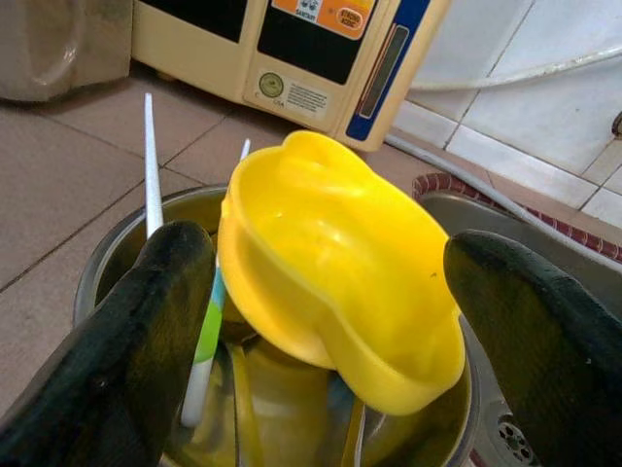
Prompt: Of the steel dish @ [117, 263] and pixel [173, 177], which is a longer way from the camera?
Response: pixel [173, 177]

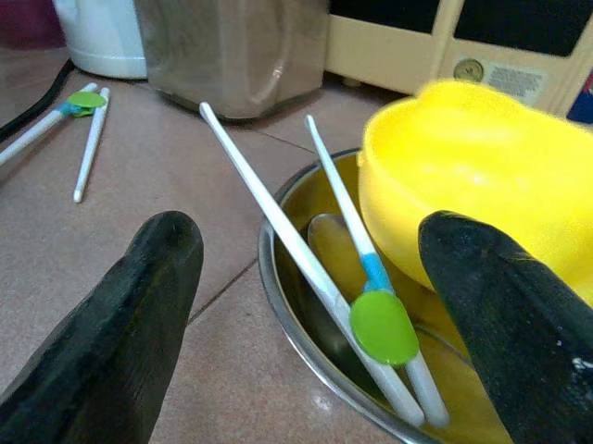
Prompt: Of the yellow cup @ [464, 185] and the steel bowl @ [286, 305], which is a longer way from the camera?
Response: yellow cup

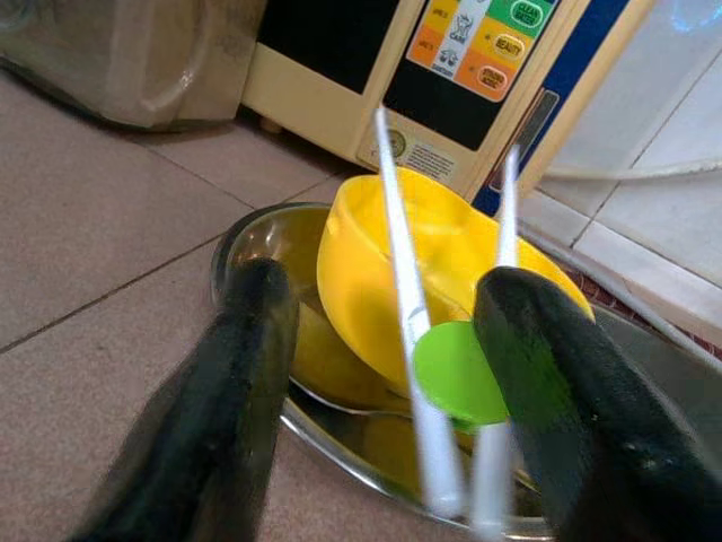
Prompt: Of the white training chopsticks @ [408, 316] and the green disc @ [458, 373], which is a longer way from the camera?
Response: white training chopsticks

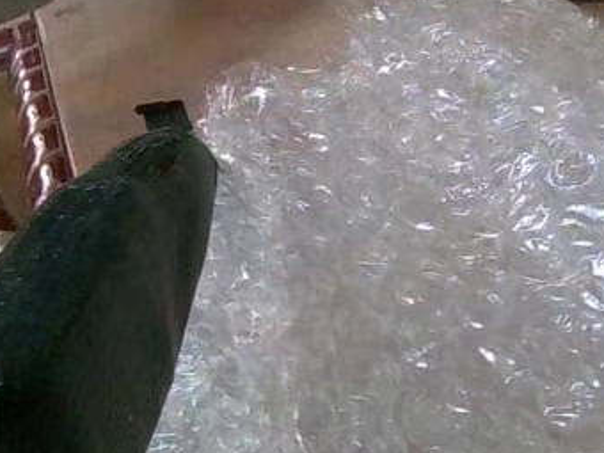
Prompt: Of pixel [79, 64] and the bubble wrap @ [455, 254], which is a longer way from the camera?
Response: pixel [79, 64]

